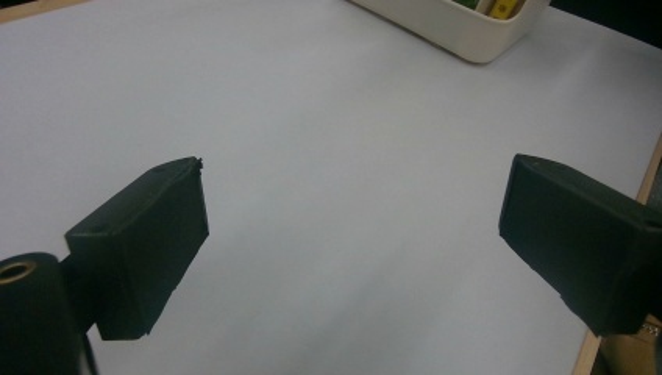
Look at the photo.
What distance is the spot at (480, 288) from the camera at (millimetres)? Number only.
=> 198
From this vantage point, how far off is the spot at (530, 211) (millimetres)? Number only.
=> 83
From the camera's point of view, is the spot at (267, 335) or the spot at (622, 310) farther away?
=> spot at (267, 335)
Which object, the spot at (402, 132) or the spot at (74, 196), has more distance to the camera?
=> spot at (402, 132)
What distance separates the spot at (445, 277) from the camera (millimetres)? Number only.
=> 200
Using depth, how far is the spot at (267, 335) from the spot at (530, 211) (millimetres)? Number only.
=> 137
